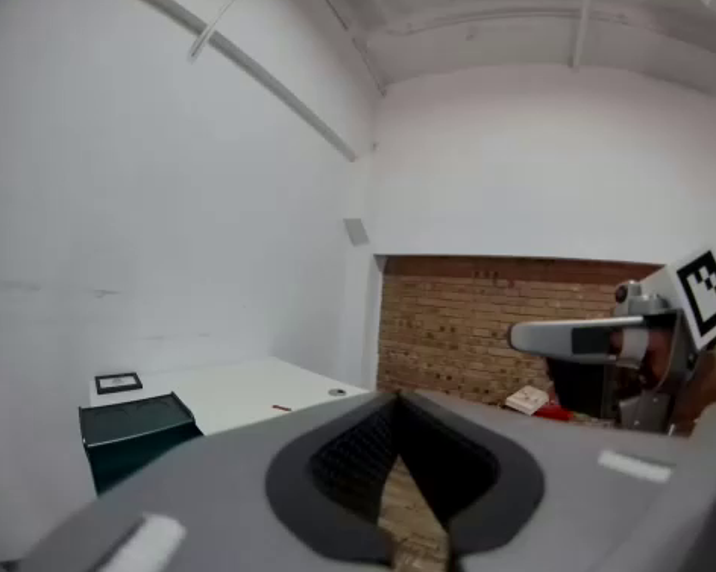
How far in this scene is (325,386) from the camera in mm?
858

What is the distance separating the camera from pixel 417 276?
1670mm

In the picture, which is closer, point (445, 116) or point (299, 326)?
point (299, 326)

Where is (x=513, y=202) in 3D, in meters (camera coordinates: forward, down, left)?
(1.201, -0.536, -0.976)

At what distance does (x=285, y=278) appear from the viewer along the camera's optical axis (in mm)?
1209

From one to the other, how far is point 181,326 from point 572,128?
2502 millimetres

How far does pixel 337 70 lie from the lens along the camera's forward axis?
1.253 metres

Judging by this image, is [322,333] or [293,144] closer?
[293,144]

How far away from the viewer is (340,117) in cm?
136.2

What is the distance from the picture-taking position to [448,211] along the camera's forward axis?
55.49 inches

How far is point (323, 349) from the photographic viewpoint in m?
1.499

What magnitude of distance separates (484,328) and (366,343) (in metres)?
0.859

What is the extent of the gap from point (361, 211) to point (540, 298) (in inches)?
52.88

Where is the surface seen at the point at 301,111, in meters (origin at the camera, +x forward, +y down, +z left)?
(1.137, -1.012, 0.357)

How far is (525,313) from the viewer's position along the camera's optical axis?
4.117 feet

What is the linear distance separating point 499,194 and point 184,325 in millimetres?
1803

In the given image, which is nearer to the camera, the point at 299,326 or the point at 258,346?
the point at 258,346

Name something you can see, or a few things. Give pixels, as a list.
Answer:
- green box [135,430]
